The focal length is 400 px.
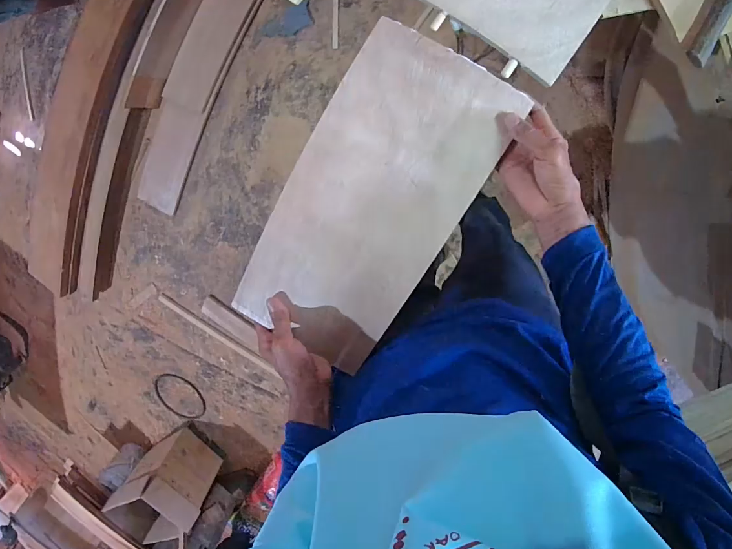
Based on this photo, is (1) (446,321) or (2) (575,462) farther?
(1) (446,321)

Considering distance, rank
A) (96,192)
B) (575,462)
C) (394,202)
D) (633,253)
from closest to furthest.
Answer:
(575,462), (394,202), (633,253), (96,192)

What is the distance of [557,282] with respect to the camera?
39.5cm

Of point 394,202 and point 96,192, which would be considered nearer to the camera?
point 394,202

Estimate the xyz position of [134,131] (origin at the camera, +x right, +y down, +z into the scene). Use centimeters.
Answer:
(-89.3, -55.8, 126.9)

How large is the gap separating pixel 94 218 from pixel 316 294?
53.98 inches

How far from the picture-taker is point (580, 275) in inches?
14.52

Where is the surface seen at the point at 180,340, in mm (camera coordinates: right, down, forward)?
(-862, 301, 1689)

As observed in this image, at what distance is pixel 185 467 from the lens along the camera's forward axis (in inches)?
60.93

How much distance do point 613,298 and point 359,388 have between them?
0.323m

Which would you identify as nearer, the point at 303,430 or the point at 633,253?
the point at 303,430

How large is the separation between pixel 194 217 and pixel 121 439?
178.8 centimetres

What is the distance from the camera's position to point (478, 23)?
1.199ft

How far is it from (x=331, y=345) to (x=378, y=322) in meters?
0.074

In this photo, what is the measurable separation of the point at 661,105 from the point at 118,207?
6.142 feet

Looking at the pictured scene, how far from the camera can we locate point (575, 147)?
3.868 ft

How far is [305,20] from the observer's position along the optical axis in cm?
111.0

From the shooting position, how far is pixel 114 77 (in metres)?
1.102

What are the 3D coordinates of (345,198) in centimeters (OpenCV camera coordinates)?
(-2.4, -8.9, 46.1)

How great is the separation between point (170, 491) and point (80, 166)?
1.423m

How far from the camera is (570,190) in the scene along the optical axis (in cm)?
37.5

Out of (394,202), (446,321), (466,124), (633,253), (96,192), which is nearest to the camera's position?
(466,124)

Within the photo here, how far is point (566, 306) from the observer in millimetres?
380
